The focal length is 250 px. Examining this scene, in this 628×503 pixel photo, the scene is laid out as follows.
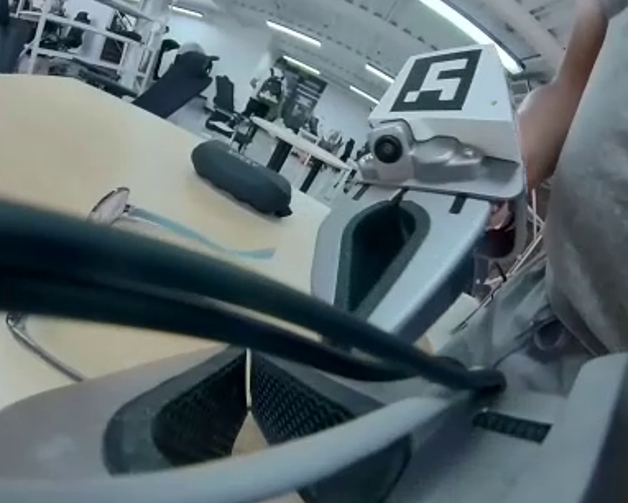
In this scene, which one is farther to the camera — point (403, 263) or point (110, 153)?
point (110, 153)

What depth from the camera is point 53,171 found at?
6.27 inches

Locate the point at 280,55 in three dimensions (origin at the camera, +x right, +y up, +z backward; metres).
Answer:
(-0.513, 4.288, -4.475)

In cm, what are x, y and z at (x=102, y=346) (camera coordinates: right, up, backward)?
(-11.6, -5.9, -10.6)

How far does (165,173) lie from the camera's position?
29.4cm

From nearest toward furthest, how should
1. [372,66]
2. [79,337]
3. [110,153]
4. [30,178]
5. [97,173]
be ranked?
1. [79,337]
2. [30,178]
3. [97,173]
4. [110,153]
5. [372,66]

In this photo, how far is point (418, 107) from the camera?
0.469ft

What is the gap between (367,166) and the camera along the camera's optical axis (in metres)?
0.167

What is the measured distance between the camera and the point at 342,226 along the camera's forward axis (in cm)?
15.3

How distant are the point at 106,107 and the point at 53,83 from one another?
20.7 cm

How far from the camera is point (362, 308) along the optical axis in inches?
4.53

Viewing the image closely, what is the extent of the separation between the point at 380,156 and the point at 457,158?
46mm

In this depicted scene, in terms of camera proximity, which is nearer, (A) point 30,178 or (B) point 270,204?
(A) point 30,178

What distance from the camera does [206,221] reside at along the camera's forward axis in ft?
0.874

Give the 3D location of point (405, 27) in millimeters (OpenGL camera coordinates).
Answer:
(1541, 3137, -2837)

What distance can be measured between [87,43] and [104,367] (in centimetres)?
722.4

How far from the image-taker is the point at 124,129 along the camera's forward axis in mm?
331

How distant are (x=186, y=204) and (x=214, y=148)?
0.342ft

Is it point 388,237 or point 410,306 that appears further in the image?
point 388,237

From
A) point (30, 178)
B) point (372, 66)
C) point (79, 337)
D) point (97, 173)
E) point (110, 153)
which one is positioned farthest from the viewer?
point (372, 66)

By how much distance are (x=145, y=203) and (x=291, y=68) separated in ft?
19.405

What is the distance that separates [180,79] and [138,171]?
4.767 ft

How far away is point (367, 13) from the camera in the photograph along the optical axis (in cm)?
287.3
